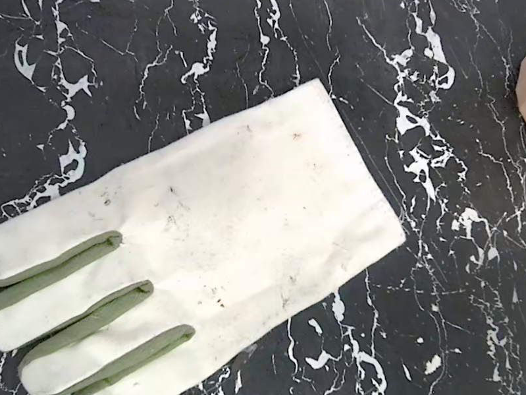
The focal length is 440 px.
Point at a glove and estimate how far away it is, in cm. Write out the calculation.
Position in the image: (197, 248)
Edges: (10, 350), (371, 174)
Size in pixels = √((371 - 10)² + (350 - 174)²) = 402 px
Actual size ≈ 24.9 cm
Depth = focal length × actual size / size in pixels = 440 × 24.9 / 402 = 27.3 cm
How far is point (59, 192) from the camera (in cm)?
28.3
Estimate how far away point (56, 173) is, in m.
0.285
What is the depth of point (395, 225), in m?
0.310
